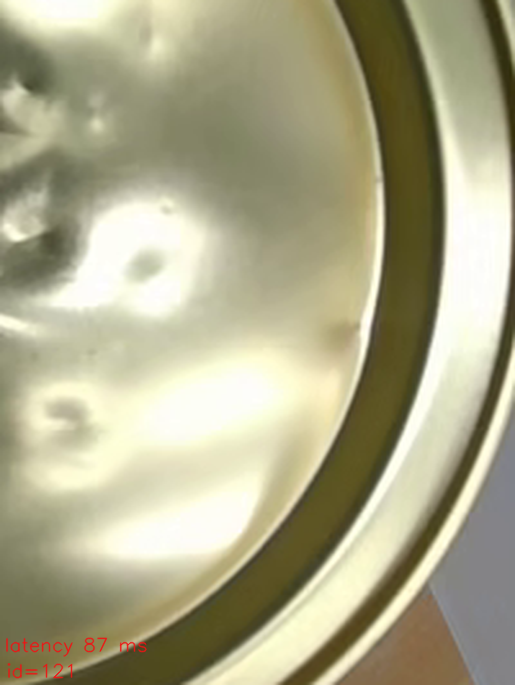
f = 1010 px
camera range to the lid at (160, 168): 165 millimeters
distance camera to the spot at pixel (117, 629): 169 millimeters
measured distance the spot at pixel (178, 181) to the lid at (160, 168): 4 millimeters
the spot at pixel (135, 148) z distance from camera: 163 millimeters
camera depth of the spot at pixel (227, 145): 167 millimeters
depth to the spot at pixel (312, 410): 174 millimeters
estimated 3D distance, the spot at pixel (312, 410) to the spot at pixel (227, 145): 47 millimeters
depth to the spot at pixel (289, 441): 173 millimeters
